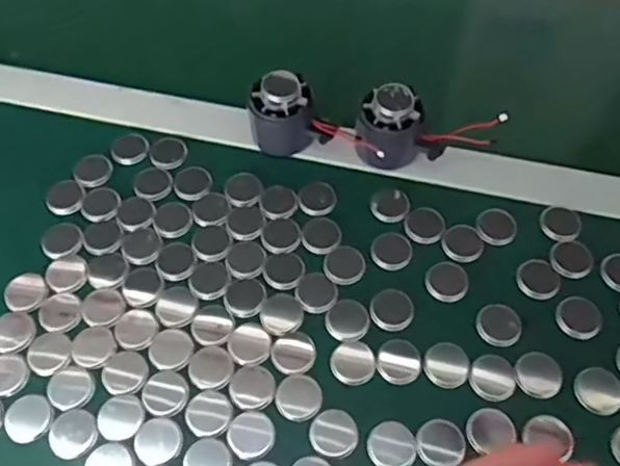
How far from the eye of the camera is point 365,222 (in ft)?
1.61

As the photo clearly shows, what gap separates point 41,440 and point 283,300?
0.19m

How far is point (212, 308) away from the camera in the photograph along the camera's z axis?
45.4cm

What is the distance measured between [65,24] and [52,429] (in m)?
0.71

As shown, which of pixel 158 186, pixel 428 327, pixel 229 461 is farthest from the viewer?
pixel 158 186

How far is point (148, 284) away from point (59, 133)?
0.17m

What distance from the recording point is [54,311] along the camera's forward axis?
17.77 inches

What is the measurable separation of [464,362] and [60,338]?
0.933 ft

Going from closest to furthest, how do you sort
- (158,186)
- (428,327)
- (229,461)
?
(229,461)
(428,327)
(158,186)

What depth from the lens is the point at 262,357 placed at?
43.5cm

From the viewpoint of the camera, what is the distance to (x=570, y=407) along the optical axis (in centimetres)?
41.3

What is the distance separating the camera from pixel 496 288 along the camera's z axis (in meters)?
0.46

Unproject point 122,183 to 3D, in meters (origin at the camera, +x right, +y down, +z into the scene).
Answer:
(-0.155, -0.041, 0.513)

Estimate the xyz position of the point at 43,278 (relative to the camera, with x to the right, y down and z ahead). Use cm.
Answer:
(-20.1, 3.4, 46.6)

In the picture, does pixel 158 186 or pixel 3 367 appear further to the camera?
pixel 158 186

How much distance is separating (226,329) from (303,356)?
0.06m

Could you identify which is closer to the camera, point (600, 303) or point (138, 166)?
point (600, 303)

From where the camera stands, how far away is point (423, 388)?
42.3 cm

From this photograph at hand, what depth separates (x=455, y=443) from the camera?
1.304 ft

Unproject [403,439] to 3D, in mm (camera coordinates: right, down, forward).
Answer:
(60, 132, 398)

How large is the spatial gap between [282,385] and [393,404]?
0.249 feet

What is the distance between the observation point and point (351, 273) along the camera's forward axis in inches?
18.34

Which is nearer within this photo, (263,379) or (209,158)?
(263,379)
